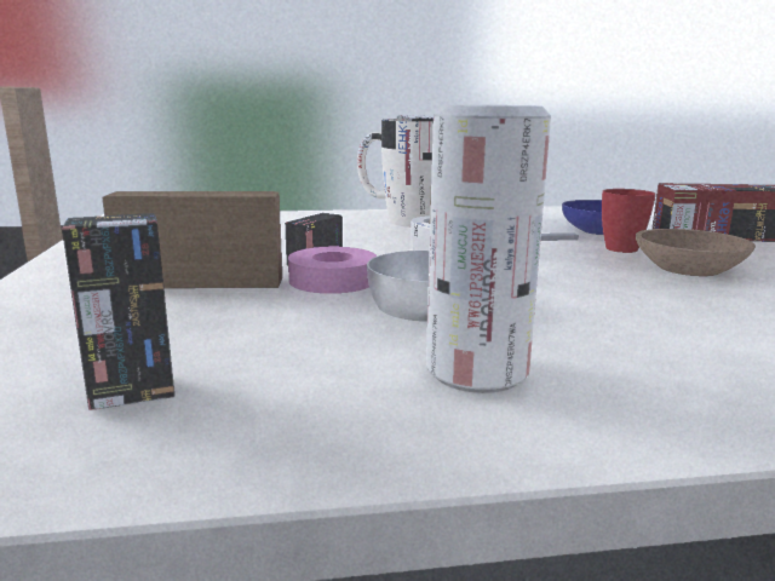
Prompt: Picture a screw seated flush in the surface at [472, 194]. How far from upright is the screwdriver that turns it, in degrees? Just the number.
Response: 90

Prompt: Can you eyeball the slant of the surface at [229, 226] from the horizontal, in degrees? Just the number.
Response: 90

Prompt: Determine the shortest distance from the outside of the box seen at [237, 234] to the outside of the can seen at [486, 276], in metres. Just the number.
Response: 0.17

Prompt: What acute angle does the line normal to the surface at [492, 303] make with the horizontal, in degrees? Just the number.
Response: 0

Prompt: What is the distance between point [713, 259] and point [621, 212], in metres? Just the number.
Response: 0.10

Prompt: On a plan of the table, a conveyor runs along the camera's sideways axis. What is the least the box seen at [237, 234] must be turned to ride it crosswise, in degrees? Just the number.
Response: 87

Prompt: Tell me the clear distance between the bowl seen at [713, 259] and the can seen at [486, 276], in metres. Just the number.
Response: 0.23

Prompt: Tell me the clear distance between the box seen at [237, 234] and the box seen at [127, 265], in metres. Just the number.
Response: 0.15

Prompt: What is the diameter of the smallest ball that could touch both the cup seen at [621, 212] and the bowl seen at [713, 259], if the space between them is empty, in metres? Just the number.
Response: 0.01

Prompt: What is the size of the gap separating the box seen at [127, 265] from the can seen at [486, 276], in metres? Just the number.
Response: 0.12

